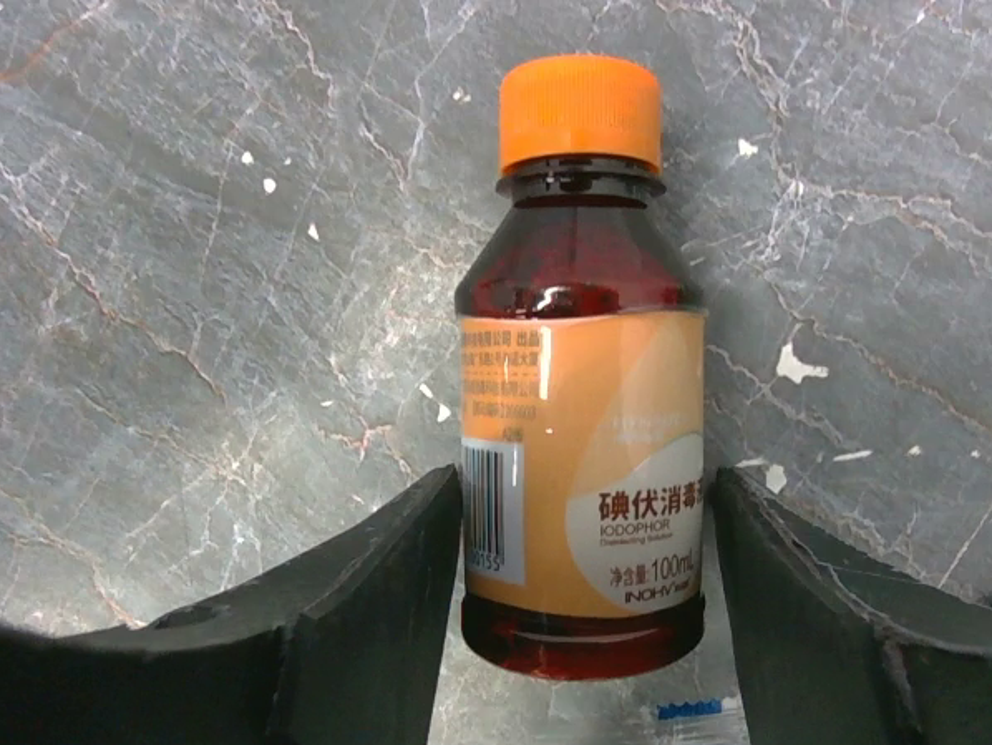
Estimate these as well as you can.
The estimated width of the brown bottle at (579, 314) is 0.040 m.
